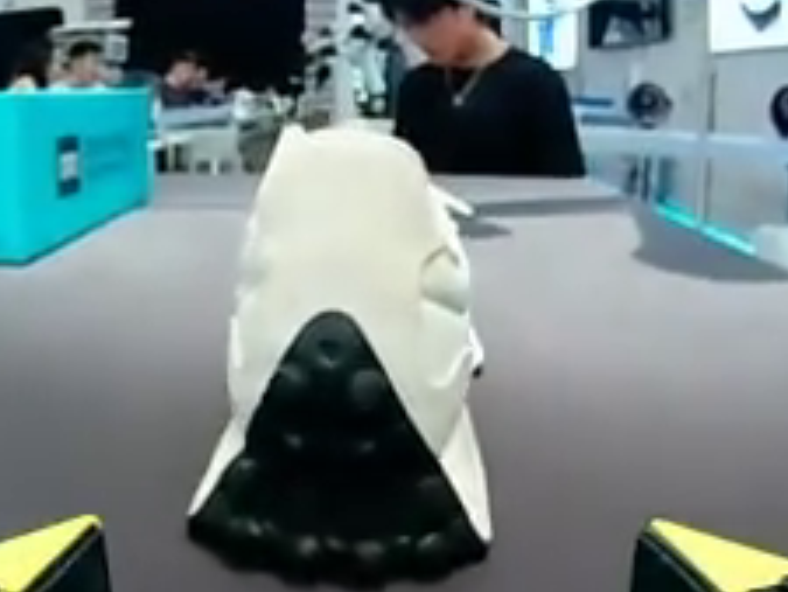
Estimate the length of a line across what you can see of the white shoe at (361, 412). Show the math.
Actual size ~ 12.3 cm
Edges: (329, 576), (415, 147)
Size in pixels = sqrt((415 - 329)**2 + (576 - 147)**2) = 438 px
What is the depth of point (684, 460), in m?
0.265
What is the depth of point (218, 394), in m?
0.328
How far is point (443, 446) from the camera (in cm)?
20.6
